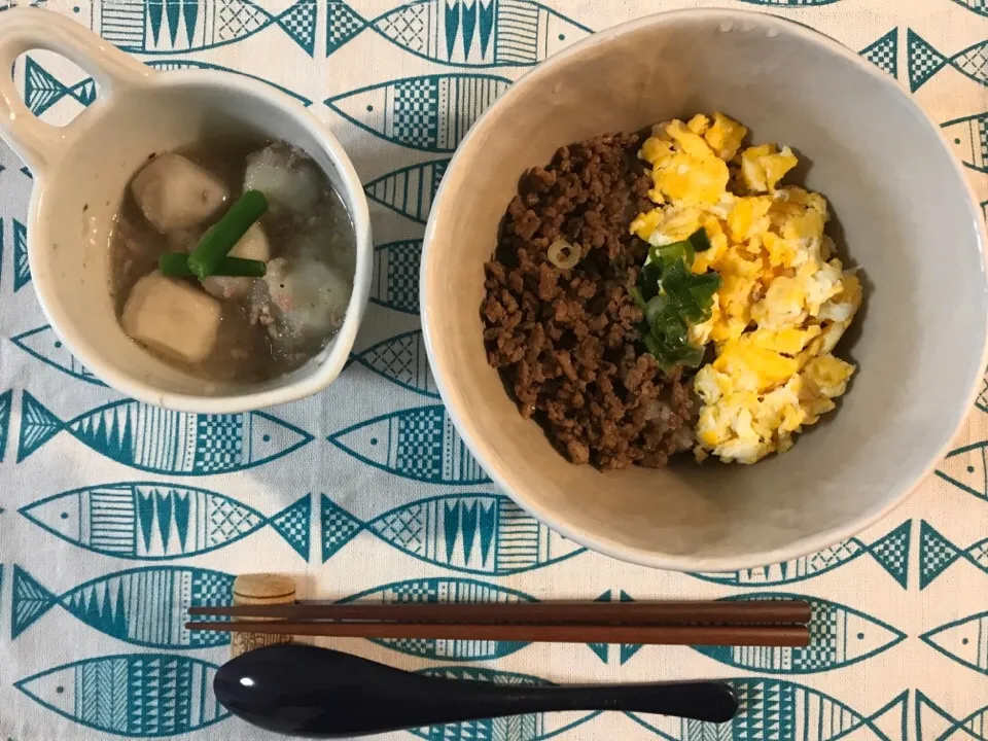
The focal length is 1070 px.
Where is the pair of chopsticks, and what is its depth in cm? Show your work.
Pixel: (530, 621)
Edges: (185, 626), (808, 621)
Span in the image = √((808 − 185)² + (626 − 621)²) = 623 px
Physical span ≈ 22.4 cm
Distance = focal length × physical span ÷ span in the image = 1070 × 22.4 ÷ 623 = 38.5 cm
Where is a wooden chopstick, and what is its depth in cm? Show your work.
Pixel: (540, 631)
Edges: (185, 626), (808, 636)
Span in the image = √((808 − 185)² + (636 − 626)²) = 623 px
Physical span ≈ 22.2 cm
Distance = focal length × physical span ÷ span in the image = 1070 × 22.2 ÷ 623 = 38.1 cm
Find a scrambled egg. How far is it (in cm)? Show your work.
Pixel: (754, 283)
Edges: (711, 116), (791, 444)
Span in the image = √((791 − 711)² + (444 − 116)²) = 338 px
Physical span ≈ 11.5 cm
Distance = focal length × physical span ÷ span in the image = 1070 × 11.5 ÷ 338 = 36.4 cm
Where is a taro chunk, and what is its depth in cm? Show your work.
Pixel: (177, 192)
Edges: (131, 186), (228, 197)
Span in the image = √((228 − 131)² + (197 − 186)²) = 98 px
Physical span ≈ 3.4 cm
Distance = focal length × physical span ÷ span in the image = 1070 × 3.4 ÷ 98 = 37.1 cm
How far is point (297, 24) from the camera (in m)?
0.40
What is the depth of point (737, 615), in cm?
38.6
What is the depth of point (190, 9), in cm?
39.9
